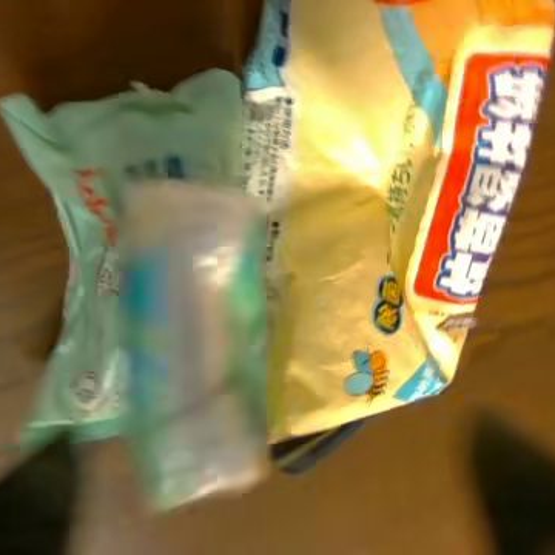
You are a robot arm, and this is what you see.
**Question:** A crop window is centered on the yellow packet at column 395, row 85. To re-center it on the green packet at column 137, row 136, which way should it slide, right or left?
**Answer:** left

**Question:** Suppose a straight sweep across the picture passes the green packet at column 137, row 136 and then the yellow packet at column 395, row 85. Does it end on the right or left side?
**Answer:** right

